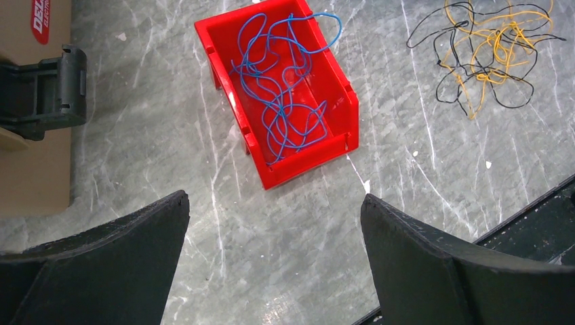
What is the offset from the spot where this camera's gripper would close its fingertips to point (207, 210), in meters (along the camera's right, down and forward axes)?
(-0.085, 0.036, 0.185)

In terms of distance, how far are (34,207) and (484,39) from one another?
0.59m

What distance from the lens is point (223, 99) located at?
36.1cm

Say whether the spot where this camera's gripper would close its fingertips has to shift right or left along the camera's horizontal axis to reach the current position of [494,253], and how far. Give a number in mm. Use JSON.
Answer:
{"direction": "right", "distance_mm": 62}

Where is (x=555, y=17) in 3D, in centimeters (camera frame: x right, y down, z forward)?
(42.4, -23.2, 45.8)

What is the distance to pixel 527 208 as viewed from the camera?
0.39 metres

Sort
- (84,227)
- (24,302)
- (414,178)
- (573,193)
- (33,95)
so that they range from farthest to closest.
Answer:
(573,193) > (414,178) > (84,227) > (33,95) > (24,302)

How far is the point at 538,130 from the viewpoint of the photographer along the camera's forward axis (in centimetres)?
41.5

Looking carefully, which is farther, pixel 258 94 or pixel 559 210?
pixel 559 210

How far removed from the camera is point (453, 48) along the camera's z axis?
0.42 m

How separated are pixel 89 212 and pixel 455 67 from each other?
1.657 feet

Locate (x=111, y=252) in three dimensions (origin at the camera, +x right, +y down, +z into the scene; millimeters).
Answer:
(-50, 25, 82)

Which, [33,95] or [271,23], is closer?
[33,95]

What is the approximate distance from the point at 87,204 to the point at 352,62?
366mm

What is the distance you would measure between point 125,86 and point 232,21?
154 millimetres

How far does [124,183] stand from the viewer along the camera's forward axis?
32.7cm

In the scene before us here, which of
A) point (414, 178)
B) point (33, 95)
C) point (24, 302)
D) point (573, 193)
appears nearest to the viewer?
point (24, 302)

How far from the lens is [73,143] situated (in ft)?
1.07

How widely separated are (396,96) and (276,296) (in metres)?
0.30

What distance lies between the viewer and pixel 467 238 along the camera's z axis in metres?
0.37

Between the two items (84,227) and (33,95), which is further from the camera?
(84,227)

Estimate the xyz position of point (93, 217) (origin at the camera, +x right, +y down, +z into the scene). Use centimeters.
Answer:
(-21.1, 5.8, 31.7)

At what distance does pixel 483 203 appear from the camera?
0.38m

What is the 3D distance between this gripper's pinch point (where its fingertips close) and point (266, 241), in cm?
20.1

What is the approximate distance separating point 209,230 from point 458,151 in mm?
337

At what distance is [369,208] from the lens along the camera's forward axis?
13.3 cm

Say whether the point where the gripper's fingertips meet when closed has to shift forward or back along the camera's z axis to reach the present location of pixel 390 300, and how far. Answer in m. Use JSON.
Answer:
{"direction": "back", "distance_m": 0.043}
